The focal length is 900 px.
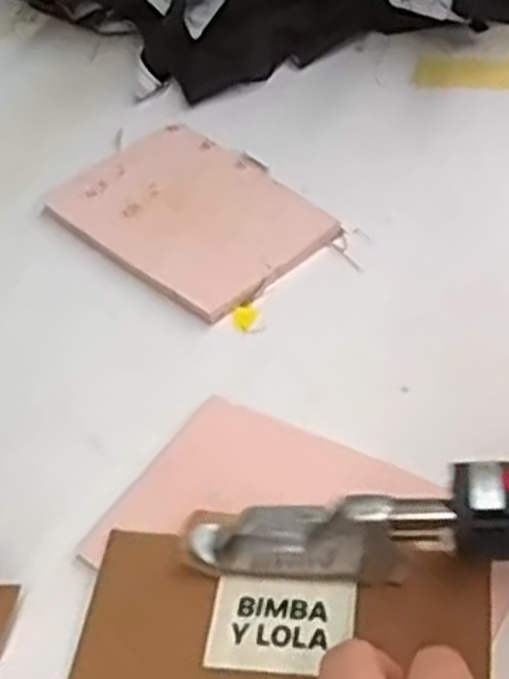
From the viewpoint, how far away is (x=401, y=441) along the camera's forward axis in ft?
1.43

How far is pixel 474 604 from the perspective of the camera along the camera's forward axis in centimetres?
36.6

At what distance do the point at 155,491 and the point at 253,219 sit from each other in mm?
198

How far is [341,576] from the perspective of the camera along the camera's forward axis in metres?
0.38

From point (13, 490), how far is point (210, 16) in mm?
390

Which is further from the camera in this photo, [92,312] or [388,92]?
[388,92]

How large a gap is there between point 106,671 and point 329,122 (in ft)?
1.28

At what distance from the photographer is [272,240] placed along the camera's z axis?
0.55 meters

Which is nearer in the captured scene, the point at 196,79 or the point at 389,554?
the point at 389,554

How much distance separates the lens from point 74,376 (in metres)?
0.51

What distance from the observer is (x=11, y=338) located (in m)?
0.54

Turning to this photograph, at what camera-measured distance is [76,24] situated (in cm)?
79.3

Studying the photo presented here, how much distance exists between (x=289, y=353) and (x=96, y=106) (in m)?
0.32

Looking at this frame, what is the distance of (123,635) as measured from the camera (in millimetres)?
395

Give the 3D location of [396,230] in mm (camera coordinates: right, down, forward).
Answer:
(88, -67, 547)

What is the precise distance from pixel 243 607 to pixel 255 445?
8.5 cm

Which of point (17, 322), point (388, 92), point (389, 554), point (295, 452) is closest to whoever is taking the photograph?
point (389, 554)

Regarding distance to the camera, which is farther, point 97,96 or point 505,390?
point 97,96

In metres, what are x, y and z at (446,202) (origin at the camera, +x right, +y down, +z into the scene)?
(0.123, -0.087, 0.562)

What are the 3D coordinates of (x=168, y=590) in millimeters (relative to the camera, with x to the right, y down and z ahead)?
(-36, 107, 400)

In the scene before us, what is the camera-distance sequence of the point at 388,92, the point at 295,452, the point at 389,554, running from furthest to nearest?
the point at 388,92 > the point at 295,452 > the point at 389,554

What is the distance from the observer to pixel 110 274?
1.833ft

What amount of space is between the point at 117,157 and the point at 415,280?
24.1 cm
